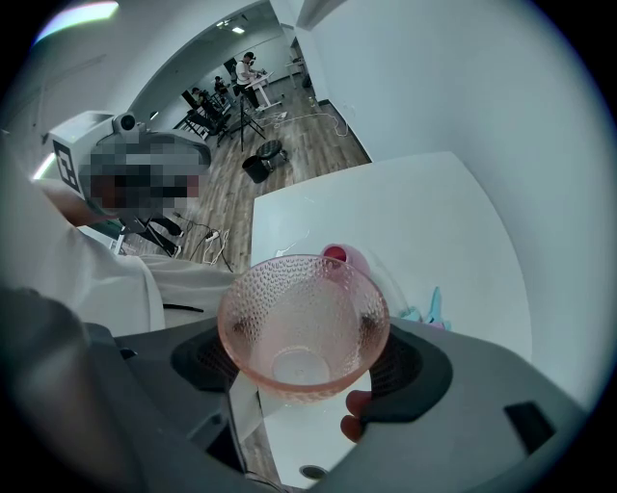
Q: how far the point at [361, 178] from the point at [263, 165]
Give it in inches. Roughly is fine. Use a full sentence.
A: Measured point to point, the point at [361, 178] and the point at [263, 165] are 67 inches apart.
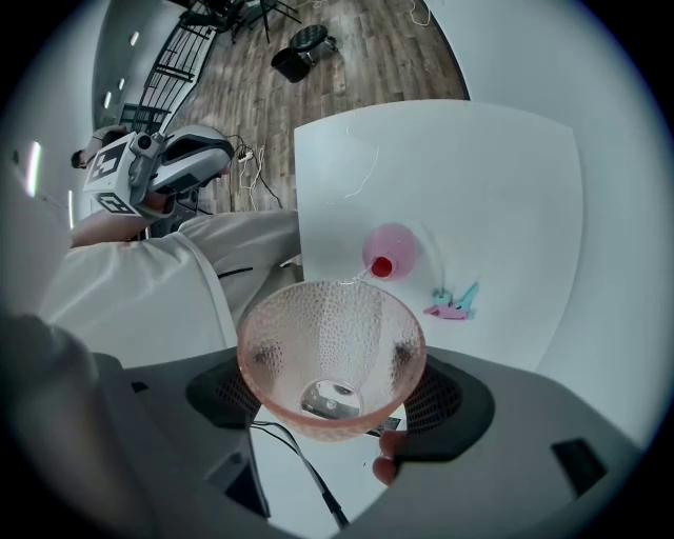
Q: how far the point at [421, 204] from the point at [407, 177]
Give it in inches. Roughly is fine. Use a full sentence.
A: Measured point to point, the point at [421, 204] and the point at [407, 177] are 2 inches apart.
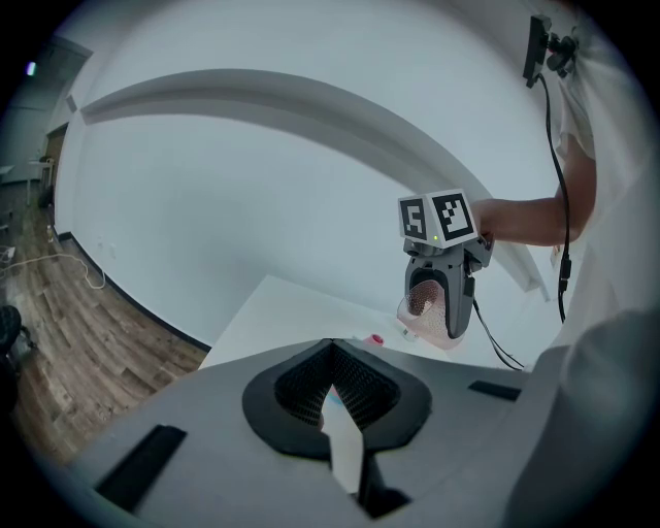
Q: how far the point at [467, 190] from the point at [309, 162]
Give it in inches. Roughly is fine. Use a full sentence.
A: Measured point to point, the point at [467, 190] and the point at [309, 162] are 31 inches apart.
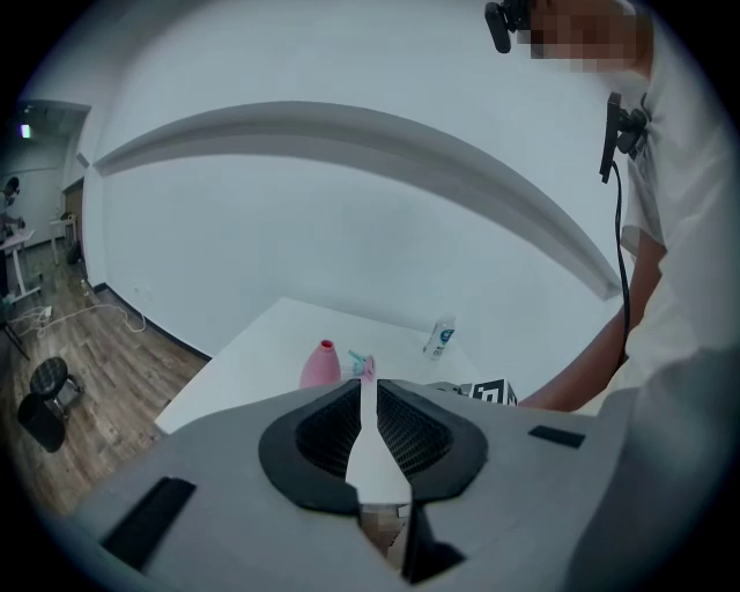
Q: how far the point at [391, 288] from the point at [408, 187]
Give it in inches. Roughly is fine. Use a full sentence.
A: Measured point to point, the point at [391, 288] and the point at [408, 187] are 16 inches apart.
